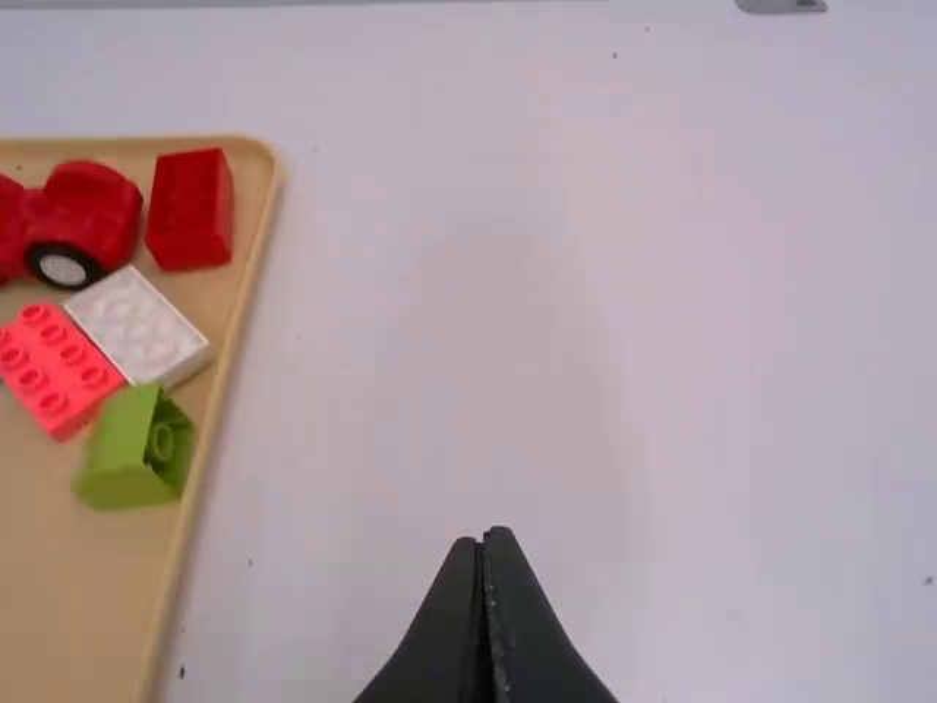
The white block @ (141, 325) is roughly 3.2 centimetres across.
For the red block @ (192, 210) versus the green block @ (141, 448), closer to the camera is the green block.
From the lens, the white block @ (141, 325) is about 23.0 centimetres away.
